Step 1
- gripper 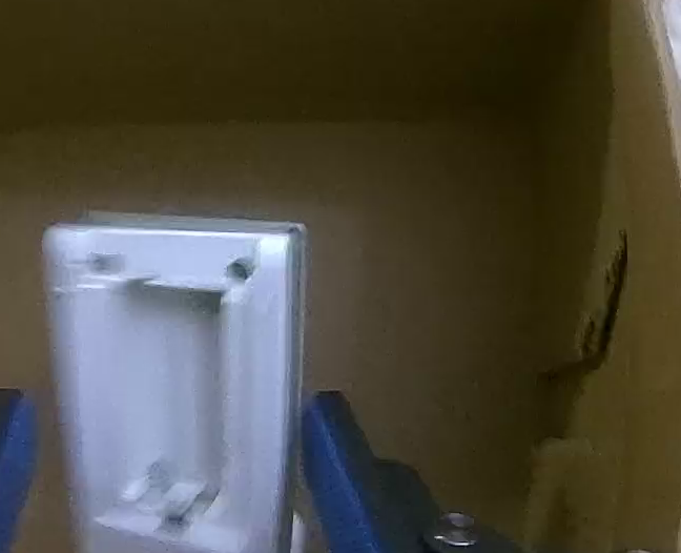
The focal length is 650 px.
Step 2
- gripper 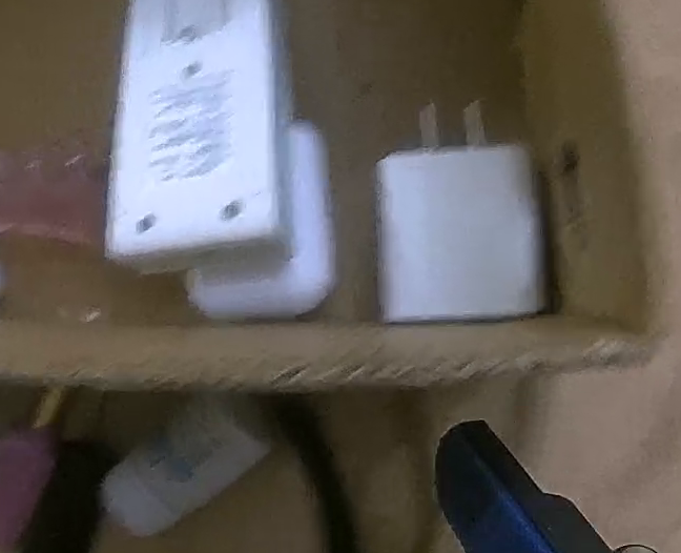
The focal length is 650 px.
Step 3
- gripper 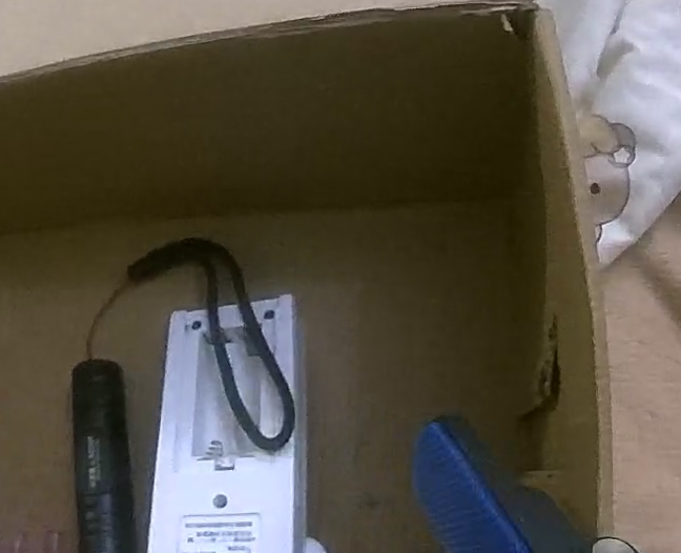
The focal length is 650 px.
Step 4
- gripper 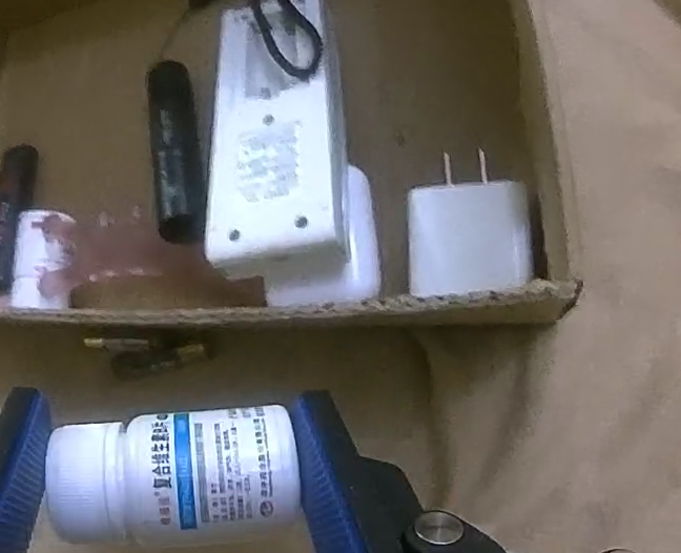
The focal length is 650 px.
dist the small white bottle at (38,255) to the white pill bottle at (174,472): 19 cm
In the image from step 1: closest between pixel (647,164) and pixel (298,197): Pixel (647,164)
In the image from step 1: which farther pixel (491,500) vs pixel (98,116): Pixel (98,116)
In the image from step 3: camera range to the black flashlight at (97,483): 19 cm
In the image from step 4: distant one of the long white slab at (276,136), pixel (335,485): The long white slab at (276,136)
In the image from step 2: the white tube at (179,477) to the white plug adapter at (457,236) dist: 10 cm
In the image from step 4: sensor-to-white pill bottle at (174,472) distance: 10 cm
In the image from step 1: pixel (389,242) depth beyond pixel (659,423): 10 cm
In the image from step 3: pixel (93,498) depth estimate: 19 cm
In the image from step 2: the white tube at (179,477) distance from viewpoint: 17 cm
